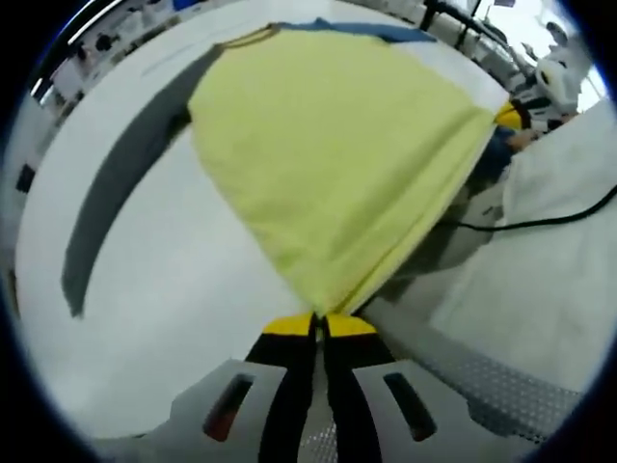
(1) What is the true 3D distance from the spot at pixel (402, 230) to the spot at pixel (172, 173)?
[A] 6 centimetres [B] 20 centimetres [C] 11 centimetres
Solution: B
(2) For this image, determine the depth of the spot at pixel (387, 246).
[A] 13 centimetres [B] 8 centimetres
Solution: A
(3) What depth would a depth sensor at the camera report for the spot at pixel (402, 230)?
[A] 13 centimetres [B] 25 centimetres [C] 7 centimetres
Solution: A
(4) Which one's nearer, the spot at pixel (255, 294) or the spot at pixel (172, 173)?
[A] the spot at pixel (255, 294) [B] the spot at pixel (172, 173)
Solution: A
(5) In this picture, how far from the camera is the spot at pixel (442, 189)?
[A] 53 centimetres [B] 28 centimetres [C] 15 centimetres [D] 8 centimetres
Solution: C
